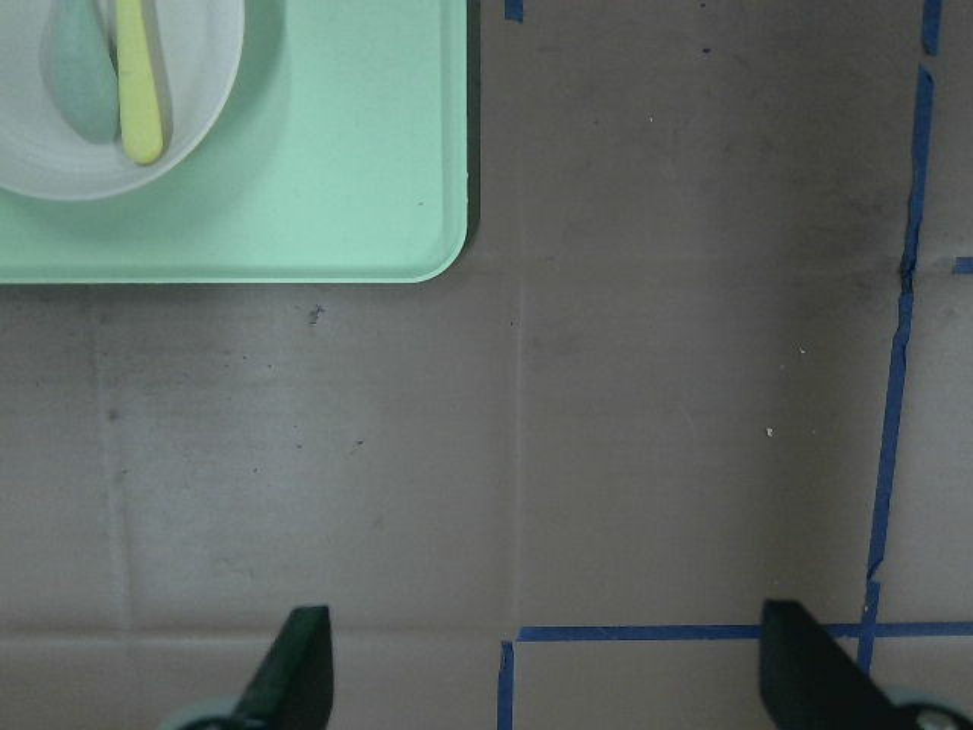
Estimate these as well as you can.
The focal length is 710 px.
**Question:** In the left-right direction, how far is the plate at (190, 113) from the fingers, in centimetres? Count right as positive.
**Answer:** -18.1

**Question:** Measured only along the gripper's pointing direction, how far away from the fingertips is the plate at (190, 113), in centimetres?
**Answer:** 25.6

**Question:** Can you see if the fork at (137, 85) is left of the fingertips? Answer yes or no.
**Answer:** Yes.

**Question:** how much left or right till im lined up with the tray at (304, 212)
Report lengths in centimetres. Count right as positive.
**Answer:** -12.0

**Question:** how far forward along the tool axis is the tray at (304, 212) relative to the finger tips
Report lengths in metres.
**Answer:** 0.263

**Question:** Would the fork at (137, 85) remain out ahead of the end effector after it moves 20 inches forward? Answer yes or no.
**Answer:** No.

